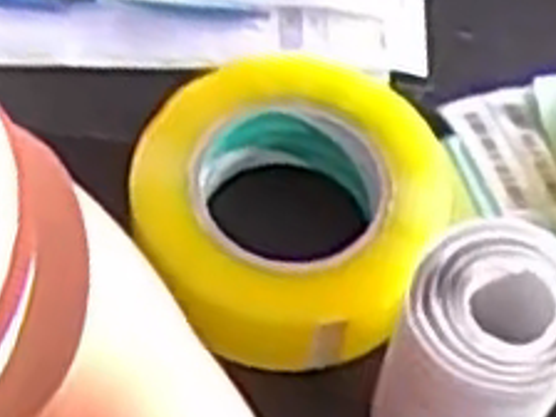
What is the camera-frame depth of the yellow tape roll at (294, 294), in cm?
63.6
